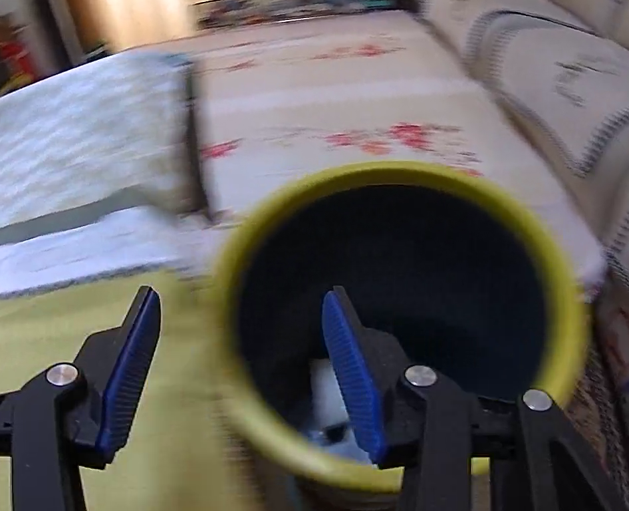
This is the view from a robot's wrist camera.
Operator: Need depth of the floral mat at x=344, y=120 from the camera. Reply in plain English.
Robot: Along the camera's viewing axis, the floral mat at x=344, y=120 is 124.6 centimetres out.
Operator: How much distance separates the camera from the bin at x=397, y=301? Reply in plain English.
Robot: The bin at x=397, y=301 is at a depth of 34.3 centimetres.
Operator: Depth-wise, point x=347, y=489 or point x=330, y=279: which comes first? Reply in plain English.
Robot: Checking point x=347, y=489 against point x=330, y=279, the one with less depth is point x=347, y=489.
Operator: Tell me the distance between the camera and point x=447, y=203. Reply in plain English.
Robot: The camera depth at point x=447, y=203 is 30.0 centimetres.
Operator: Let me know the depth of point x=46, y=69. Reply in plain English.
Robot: Looking through the camera, point x=46, y=69 is about 188.0 centimetres away.
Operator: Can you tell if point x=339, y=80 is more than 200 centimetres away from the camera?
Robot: no
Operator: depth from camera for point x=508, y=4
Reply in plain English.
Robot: From the lens, point x=508, y=4 is about 119.5 centimetres away.
